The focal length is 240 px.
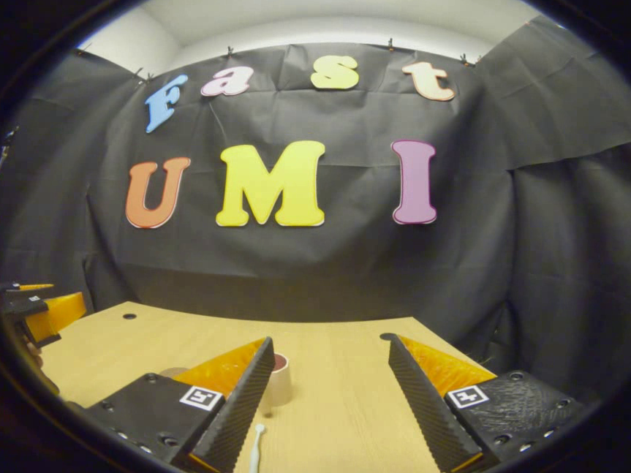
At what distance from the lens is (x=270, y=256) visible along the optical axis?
27.54 inches

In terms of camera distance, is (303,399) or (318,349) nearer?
(303,399)

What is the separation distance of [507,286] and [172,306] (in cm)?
122.7

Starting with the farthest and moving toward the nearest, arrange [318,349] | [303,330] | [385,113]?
[385,113] > [303,330] > [318,349]

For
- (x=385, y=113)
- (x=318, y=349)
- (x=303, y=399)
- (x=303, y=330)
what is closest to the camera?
(x=303, y=399)

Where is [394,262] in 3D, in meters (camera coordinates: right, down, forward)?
(0.244, 0.093, 0.697)

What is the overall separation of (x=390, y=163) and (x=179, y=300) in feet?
2.90

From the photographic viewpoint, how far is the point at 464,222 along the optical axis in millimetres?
682

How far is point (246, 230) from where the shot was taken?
715mm

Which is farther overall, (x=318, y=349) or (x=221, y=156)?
(x=221, y=156)

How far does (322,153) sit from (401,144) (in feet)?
0.89

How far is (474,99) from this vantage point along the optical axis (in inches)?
26.54

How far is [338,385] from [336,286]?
1.210 ft

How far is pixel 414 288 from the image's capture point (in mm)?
700

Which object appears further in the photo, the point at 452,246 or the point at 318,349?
the point at 452,246

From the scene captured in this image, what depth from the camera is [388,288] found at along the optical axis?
70.4 centimetres

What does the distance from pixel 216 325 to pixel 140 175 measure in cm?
72.9

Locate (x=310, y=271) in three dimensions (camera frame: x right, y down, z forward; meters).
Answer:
(-0.016, 0.119, 0.700)

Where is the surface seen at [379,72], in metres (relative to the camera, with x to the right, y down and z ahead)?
(0.257, -0.807, 0.751)

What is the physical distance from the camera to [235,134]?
74.7cm

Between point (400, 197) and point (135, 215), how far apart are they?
3.154 ft

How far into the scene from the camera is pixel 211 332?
57.9cm

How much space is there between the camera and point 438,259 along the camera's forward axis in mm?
689
